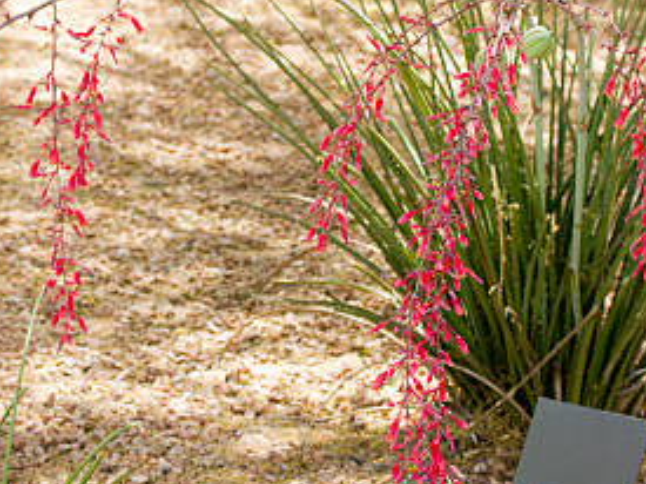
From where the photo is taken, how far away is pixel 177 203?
301 cm

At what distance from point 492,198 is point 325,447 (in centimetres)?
51

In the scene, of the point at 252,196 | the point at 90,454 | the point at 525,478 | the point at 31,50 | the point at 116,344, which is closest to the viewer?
the point at 525,478

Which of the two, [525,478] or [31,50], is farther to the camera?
[31,50]

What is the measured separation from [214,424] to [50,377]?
0.33 m

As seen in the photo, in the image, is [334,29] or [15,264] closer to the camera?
[15,264]

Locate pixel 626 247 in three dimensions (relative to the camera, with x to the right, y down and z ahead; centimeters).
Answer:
(45, 1, 207)

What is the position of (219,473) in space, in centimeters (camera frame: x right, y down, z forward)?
(-17, 37, 224)

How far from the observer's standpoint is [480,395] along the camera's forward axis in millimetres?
2329

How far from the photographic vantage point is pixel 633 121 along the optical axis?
2047mm

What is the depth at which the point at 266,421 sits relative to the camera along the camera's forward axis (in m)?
2.36

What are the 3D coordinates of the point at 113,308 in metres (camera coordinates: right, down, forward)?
(-0.40, 0.13, 2.64)

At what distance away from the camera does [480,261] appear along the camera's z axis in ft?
7.12

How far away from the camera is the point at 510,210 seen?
2064 millimetres

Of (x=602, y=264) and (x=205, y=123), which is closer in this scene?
(x=602, y=264)

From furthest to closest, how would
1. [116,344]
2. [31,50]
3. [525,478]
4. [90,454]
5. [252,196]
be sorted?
[31,50], [252,196], [116,344], [90,454], [525,478]

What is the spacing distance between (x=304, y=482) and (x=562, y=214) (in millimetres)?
591

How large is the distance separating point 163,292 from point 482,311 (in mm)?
733

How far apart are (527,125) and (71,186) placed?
187 cm

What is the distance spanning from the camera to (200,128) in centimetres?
331

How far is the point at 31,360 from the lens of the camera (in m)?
2.51

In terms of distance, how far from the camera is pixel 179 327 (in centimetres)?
260

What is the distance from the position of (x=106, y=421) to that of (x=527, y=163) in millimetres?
827
